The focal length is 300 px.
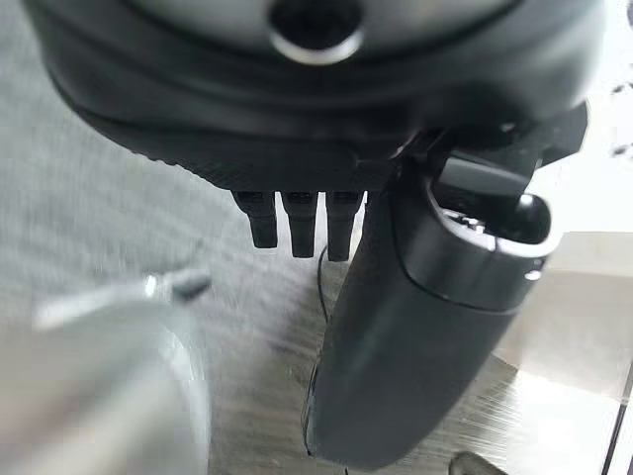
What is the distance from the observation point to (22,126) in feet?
1.423

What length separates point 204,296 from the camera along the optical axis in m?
0.589

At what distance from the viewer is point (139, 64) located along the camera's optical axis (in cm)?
4.4

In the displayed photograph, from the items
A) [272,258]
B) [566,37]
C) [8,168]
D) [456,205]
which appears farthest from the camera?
[272,258]

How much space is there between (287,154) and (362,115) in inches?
0.71

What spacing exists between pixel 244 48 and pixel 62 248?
1.958 feet

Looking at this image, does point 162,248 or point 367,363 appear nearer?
point 367,363

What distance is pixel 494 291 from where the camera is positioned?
0.178ft

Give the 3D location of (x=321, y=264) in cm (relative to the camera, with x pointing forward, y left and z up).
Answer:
(73.3, 2.0, -3.7)

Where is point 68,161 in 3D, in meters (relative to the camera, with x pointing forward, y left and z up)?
(0.467, 0.408, 0.137)

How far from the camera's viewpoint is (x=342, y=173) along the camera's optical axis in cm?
6.7

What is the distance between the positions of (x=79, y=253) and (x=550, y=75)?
62.3 cm

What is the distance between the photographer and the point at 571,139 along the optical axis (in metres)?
0.051

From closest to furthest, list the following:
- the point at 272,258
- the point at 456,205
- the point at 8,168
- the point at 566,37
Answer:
the point at 566,37
the point at 456,205
the point at 8,168
the point at 272,258

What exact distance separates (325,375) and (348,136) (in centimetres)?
6.2

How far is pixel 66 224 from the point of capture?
47.4 centimetres

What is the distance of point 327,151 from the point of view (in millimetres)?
58

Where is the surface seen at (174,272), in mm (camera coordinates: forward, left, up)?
(558, 289, -43)

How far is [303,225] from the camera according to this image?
0.491 ft

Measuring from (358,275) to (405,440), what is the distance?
47mm

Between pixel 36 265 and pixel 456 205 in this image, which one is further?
pixel 36 265

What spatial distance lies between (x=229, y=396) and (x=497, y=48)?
0.719m

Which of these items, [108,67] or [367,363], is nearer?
[108,67]
